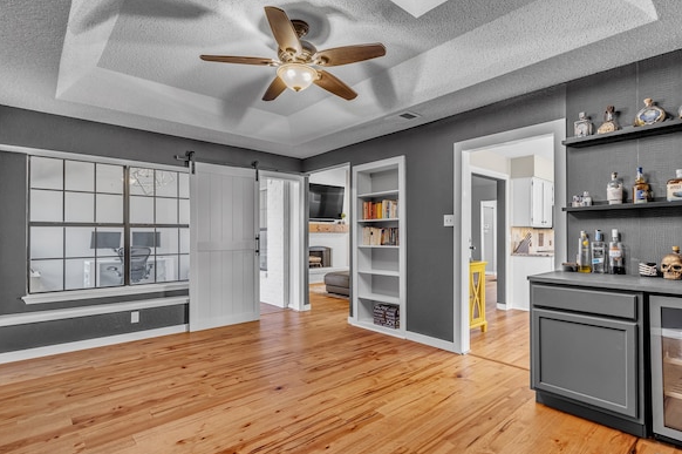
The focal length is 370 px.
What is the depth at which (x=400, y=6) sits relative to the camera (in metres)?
2.38

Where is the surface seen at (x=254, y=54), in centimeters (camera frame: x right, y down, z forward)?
(-72, -143, 310)

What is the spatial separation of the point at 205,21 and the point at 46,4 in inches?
35.4

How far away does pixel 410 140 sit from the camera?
4.34 m

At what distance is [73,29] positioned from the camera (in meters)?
2.52

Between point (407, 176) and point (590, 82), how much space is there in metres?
1.97

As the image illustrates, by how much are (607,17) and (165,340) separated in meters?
4.93

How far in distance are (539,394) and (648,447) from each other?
25.6 inches

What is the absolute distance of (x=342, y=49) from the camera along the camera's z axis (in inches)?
93.2

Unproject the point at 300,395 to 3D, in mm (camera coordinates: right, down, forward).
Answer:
(-307, 1284, 2779)

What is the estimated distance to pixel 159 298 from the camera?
4.52 m

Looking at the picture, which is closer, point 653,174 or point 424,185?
point 653,174

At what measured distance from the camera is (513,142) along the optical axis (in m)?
3.42

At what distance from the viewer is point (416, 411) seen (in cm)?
252

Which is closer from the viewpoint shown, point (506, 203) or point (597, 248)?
point (597, 248)

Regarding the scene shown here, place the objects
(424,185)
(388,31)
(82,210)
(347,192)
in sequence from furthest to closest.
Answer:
(347,192)
(82,210)
(424,185)
(388,31)

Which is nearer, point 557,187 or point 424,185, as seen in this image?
point 557,187

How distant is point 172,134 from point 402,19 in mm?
3231

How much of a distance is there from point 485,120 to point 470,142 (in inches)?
9.8

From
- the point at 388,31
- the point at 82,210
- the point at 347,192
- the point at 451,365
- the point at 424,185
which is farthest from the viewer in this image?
the point at 347,192

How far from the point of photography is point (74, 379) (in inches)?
123

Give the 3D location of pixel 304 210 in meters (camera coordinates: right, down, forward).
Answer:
(-0.59, -0.26, 5.93)

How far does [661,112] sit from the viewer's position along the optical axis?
2458 millimetres
